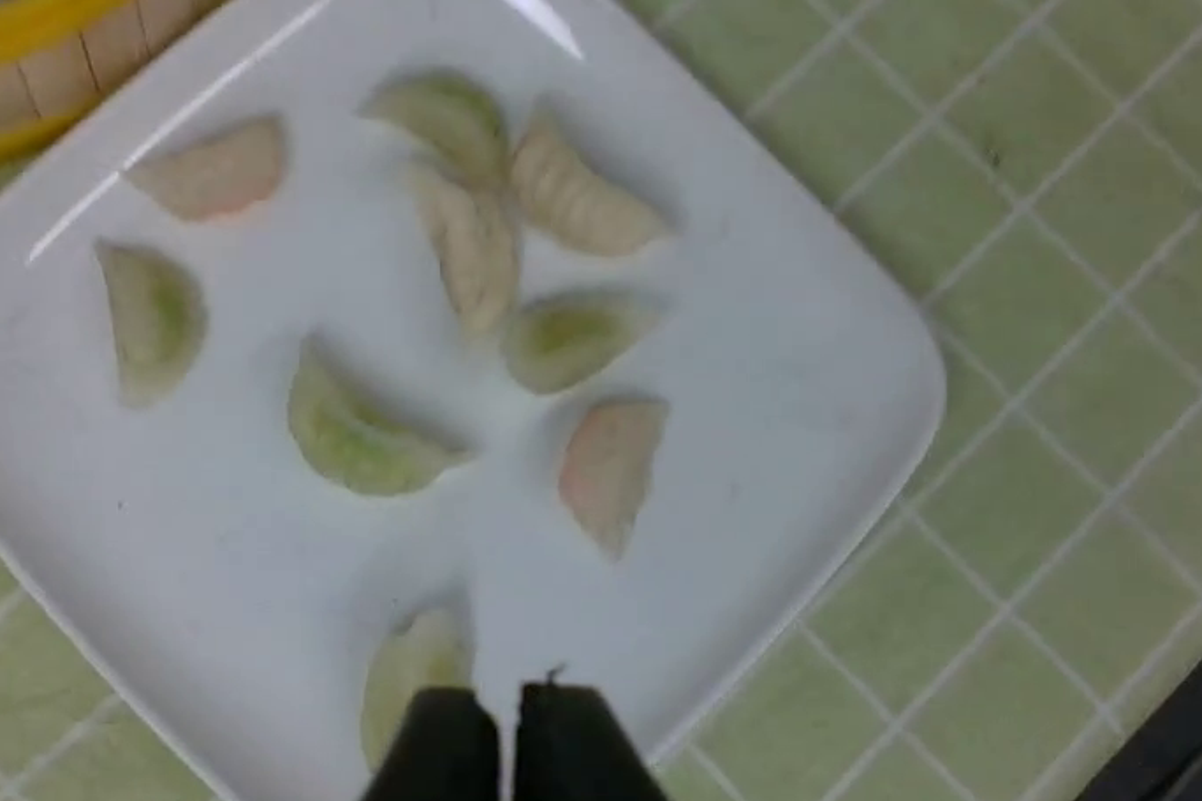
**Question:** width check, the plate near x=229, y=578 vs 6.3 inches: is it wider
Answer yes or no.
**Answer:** Yes

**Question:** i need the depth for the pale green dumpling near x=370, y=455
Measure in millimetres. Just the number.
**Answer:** 438

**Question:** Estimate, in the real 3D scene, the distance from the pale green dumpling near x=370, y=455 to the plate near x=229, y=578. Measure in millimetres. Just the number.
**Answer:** 52

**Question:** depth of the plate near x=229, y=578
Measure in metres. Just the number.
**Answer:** 0.440

